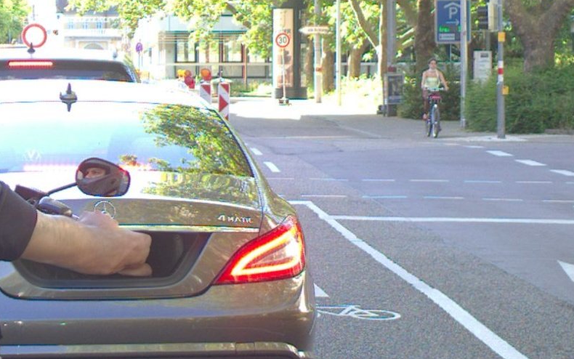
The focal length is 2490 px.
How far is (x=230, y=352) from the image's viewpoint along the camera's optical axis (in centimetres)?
915

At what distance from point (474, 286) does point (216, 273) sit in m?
8.18

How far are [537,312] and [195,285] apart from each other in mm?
6703

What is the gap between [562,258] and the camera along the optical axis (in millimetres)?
20217

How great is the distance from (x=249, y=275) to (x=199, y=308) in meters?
0.41

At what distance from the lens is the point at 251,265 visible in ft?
29.3

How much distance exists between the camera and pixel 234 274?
9248 mm

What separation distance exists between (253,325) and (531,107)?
4712 cm

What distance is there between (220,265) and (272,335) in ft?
1.10

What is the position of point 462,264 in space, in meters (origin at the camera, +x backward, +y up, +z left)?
(-19.34, -0.65, -1.35)

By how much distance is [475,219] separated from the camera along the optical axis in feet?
82.5

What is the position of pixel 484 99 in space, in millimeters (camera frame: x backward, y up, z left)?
(-61349, 1952, -4816)

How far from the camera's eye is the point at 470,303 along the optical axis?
1609 cm

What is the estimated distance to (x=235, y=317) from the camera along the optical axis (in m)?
9.29

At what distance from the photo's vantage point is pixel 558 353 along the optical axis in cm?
1351

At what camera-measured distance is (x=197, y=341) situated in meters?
9.12

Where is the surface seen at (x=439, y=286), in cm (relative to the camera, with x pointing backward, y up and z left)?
(-1724, -73, -104)
